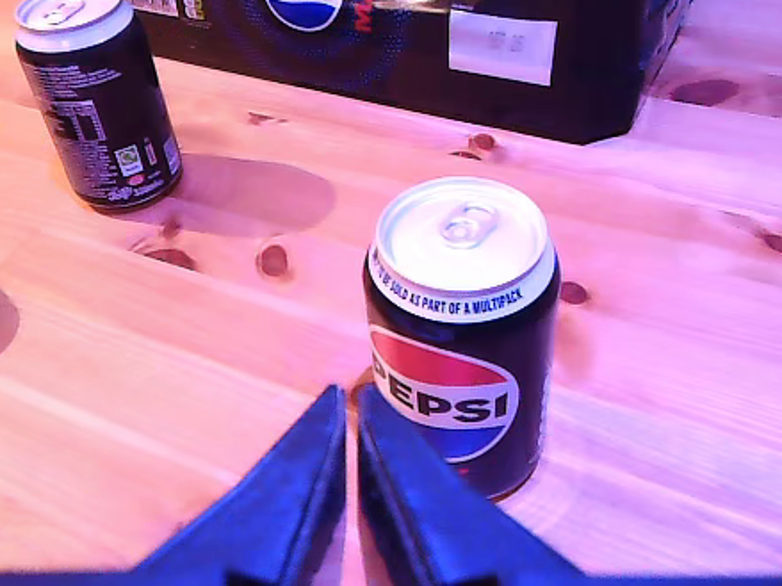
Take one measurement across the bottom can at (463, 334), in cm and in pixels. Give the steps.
Real size ≈ 5.8 cm
Endpoints: (371, 325), (551, 344)
Size in the image = √((551 - 371)² + (344 - 325)²) = 181 px
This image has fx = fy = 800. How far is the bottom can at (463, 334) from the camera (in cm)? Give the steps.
Distance from the camera = focal length · real size / size in the image = 800 · 5.8 / 181 = 25.6 cm
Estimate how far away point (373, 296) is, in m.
0.256
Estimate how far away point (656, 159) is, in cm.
45.2
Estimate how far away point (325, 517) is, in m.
0.099
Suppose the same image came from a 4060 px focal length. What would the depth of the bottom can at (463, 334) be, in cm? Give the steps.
Distance from the camera = focal length · real size / size in the image = 4060 · 5.8 / 181 = 130.1 cm
